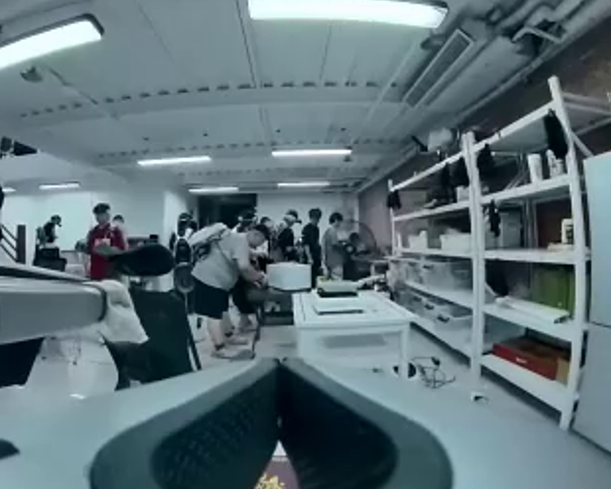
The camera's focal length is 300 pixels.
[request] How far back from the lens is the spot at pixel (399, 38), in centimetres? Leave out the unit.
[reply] 221.6
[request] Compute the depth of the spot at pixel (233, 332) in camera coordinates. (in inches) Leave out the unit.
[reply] 137.5
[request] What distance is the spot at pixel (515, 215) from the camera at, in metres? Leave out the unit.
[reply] 2.430
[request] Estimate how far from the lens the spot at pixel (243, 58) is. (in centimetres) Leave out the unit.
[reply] 244.2
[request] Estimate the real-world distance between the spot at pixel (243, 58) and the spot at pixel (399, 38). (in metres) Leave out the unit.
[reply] 1.440
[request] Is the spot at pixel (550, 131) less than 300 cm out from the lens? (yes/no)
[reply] Yes.
